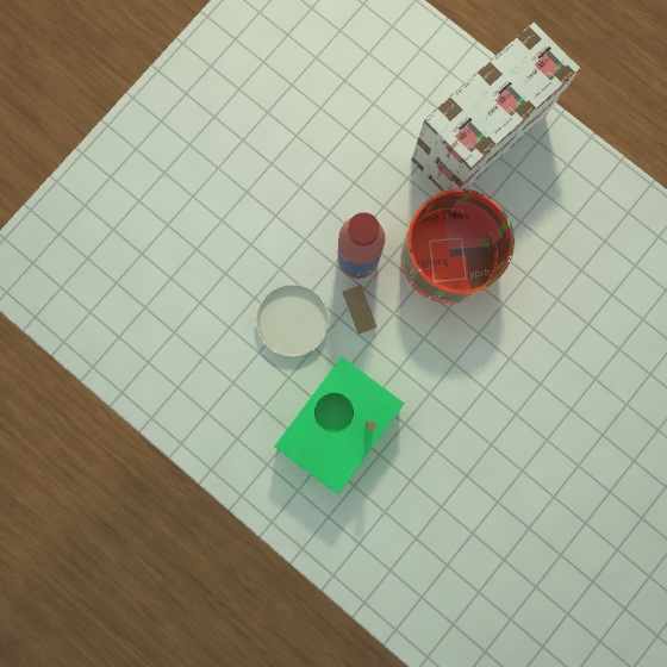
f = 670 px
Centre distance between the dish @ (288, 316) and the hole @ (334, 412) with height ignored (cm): 11.4 centimetres
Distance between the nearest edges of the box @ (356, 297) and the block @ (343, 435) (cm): 3.5 centimetres
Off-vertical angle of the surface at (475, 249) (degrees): 90 degrees
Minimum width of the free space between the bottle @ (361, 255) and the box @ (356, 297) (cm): 0.9 centimetres
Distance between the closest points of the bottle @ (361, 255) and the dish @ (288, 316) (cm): 4.0 centimetres
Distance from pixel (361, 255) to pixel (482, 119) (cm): 18.5 centimetres
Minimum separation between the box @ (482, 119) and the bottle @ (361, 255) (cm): 10.2 centimetres
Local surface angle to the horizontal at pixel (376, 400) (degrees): 0 degrees
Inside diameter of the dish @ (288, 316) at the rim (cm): 8.0 centimetres
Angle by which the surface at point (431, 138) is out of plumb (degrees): 0 degrees
